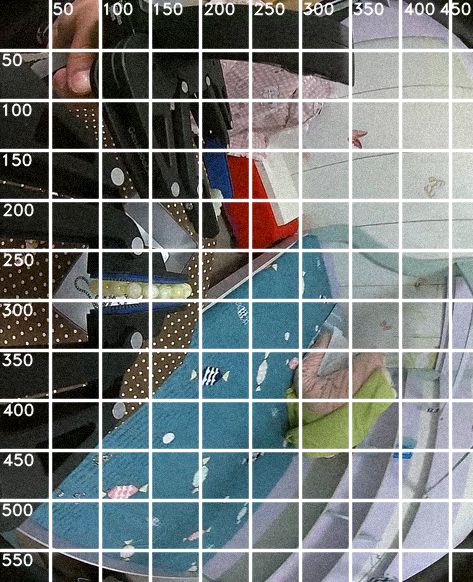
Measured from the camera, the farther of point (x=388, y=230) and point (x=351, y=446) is point (x=388, y=230).
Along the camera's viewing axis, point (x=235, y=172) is 1.103 meters out.
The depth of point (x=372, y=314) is 1.354 meters.
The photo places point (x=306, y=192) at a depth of 1.274 meters.
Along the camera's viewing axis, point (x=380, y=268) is 1.193 meters out.
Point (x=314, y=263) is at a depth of 1.294 meters.
